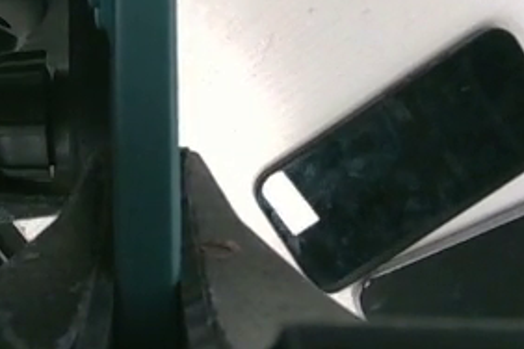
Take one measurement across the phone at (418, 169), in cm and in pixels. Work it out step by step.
Physical size ~ 7.2 cm
Edges: (373, 100), (450, 219)
Apparent size = sqrt((450 - 373)**2 + (219 - 100)**2) = 142 px
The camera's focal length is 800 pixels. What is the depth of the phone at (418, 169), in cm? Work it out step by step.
Depth = focal length * physical size / apparent size = 800 * 7.2 / 142 = 40.6 cm
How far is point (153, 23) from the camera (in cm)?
9.6
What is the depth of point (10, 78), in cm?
17.3
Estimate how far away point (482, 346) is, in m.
0.034
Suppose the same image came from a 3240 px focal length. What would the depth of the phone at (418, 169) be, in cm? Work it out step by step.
Depth = focal length * physical size / apparent size = 3240 * 7.2 / 142 = 164.3 cm
